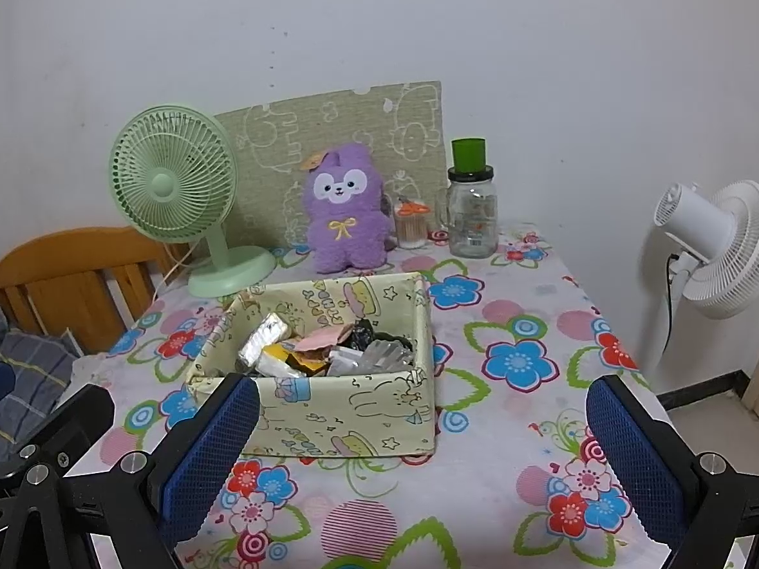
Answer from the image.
With a barrier placed midway between the purple plush toy and the white floor fan, which side of it in the image, left or right, would the arm reach to grab the white floor fan?
right
To get the white floor fan sliding away from the purple plush toy, which side of it do I hit, right or left, camera view?
left
